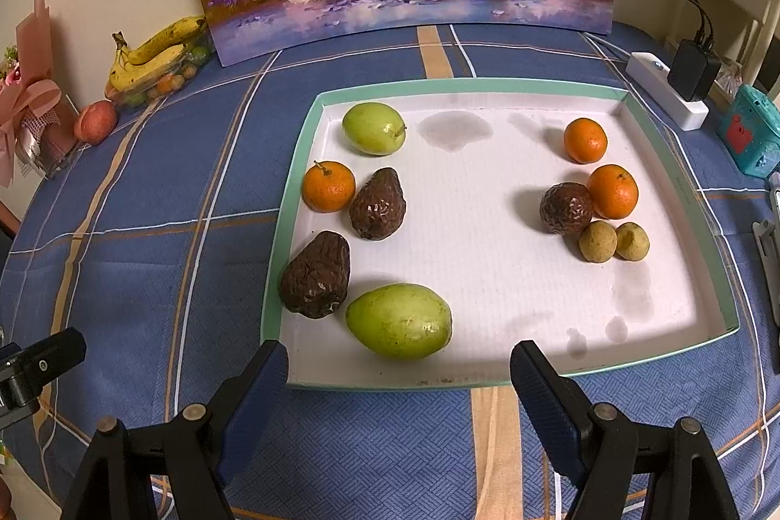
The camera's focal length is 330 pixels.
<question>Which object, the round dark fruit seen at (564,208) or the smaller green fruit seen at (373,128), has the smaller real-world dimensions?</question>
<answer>The round dark fruit</answer>
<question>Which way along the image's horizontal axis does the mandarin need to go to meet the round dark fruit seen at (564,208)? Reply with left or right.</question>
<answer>Right</answer>
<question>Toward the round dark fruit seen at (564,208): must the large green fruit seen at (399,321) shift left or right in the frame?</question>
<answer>Right</answer>
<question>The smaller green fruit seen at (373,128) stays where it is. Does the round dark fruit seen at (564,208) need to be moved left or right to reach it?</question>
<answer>Left</answer>
